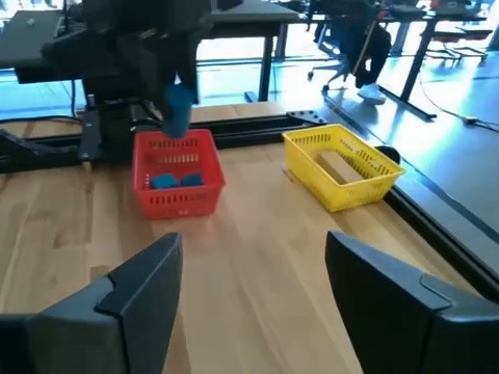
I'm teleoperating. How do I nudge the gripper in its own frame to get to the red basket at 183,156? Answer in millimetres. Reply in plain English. You'd move 79 mm left, 87 mm down and 431 mm forward.
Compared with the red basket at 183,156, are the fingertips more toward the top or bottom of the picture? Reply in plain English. The fingertips are closer to the bottom edge than the red basket at 183,156.
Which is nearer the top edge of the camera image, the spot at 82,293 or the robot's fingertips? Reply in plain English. The robot's fingertips are nearer the top of the camera image than the spot at 82,293.
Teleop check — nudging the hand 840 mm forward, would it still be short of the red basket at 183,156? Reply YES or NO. NO
